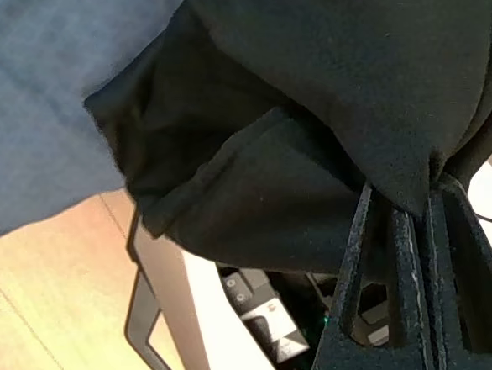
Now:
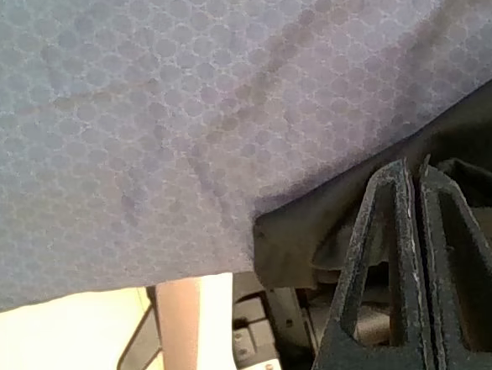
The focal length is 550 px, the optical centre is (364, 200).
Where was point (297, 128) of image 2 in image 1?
[88, 3]
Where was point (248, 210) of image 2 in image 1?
[79, 103]
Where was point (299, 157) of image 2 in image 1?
[105, 35]
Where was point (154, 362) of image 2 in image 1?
[157, 323]
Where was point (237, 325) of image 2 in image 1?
[226, 271]
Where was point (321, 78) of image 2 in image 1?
out of view
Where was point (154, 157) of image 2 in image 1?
out of view
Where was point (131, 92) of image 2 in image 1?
out of view
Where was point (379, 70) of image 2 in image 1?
out of view
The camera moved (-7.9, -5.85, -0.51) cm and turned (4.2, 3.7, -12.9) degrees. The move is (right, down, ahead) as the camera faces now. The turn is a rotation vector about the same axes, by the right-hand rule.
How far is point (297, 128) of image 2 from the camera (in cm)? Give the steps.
In image 1: (88, 3)
Lens distortion: small
Without the rotation = (88, 3) rotated by (-4.2, -3.7, 12.9) degrees = (98, -19)
Parallax in x = 98 - 297 = -199 px
Pixels from centre = 98 - 364 = -266 px
Depth = (focal length * move right - pixels from centre * move ahead) / parallax = (550 * (-7.9) - (-266) * (-0.51)) / (-199) = (-4345 - 135.66) / (-199) = -4480.66 / (-199) = 22.5 cm
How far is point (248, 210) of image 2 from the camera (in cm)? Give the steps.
In image 1: (79, 103)
Lens distortion: small
Without the rotation = (79, 103) rotated by (-4.2, -3.7, 12.9) degrees = (63, 75)
Parallax in x = 63 - 248 = -185 px
Pixels from centre = 63 - 364 = -301 px
Depth = (focal length * move right - pixels from centre * move ahead) / parallax = (550 * (-7.9) - (-301) * (-0.51)) / (-185) = (-4345 - 153.51) / (-185) = -4498.51 / (-185) = 24.3 cm
